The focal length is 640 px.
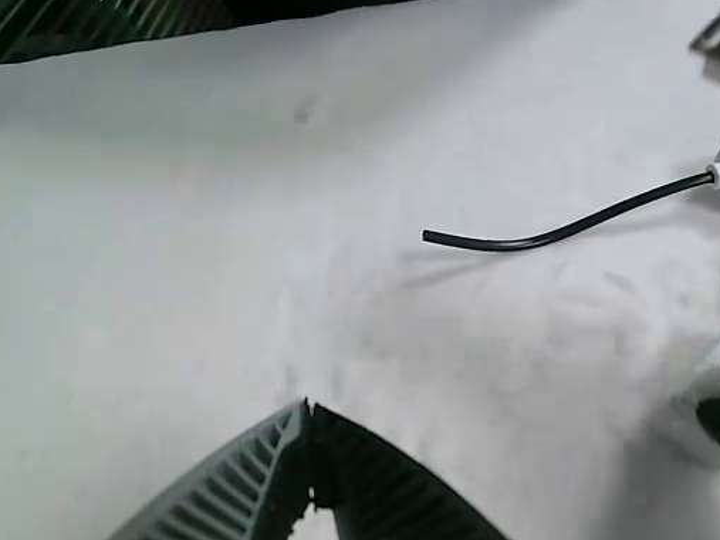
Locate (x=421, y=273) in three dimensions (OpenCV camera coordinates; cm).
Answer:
(2.8, 0.2, 29.1)

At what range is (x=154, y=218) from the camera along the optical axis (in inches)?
14.16

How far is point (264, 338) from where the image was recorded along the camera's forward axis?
287mm

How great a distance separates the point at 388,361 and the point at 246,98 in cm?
22.7

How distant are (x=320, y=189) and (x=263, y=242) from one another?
0.043 metres

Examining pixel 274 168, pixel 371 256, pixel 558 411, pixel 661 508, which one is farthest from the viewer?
pixel 274 168

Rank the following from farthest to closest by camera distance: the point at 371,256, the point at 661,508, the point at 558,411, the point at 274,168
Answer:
1. the point at 274,168
2. the point at 371,256
3. the point at 558,411
4. the point at 661,508

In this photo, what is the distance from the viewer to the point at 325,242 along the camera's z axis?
1.042ft

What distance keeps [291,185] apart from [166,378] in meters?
0.126

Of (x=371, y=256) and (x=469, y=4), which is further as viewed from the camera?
(x=469, y=4)

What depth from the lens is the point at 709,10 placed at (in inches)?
14.37

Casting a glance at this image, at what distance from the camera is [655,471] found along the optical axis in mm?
214

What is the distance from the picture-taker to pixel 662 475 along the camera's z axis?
21.3 centimetres

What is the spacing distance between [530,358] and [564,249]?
58mm

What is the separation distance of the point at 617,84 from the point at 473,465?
223 mm

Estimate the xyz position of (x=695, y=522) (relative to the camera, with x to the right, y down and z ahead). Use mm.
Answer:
(106, 80, 202)

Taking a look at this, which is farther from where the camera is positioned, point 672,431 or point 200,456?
point 200,456

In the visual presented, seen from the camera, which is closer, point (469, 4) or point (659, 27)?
point (659, 27)

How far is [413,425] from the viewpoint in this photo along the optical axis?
244 millimetres

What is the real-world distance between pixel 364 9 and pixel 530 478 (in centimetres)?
35.0

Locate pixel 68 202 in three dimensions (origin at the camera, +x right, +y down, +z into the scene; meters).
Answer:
(-0.176, -0.041, 0.388)

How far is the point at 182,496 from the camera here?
97 mm

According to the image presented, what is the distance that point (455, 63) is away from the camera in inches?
15.31
